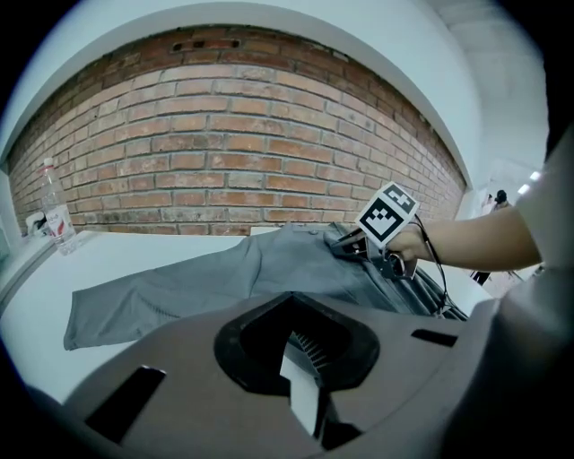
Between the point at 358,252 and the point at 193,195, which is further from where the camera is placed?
the point at 193,195

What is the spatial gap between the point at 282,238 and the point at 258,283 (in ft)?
0.57

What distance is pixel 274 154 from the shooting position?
15.73 inches

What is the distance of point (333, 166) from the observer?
18.51 inches

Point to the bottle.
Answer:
(56, 211)

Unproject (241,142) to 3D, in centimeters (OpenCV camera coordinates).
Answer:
(-14.7, -25.9, 35.5)

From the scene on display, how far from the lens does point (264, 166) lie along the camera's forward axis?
1.333ft

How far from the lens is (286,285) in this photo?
8.73 inches

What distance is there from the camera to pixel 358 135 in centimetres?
43.8

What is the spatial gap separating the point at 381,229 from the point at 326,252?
0.540 ft

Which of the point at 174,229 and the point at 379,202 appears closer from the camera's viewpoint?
the point at 379,202

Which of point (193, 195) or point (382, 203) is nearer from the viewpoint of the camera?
point (382, 203)

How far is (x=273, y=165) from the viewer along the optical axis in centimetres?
41.3

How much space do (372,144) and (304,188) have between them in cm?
36.6

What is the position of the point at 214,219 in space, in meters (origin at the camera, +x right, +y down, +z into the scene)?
(-0.262, -0.030, 0.432)

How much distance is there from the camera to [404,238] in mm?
188

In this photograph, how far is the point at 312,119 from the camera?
14.82 inches

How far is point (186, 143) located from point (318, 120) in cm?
42.9
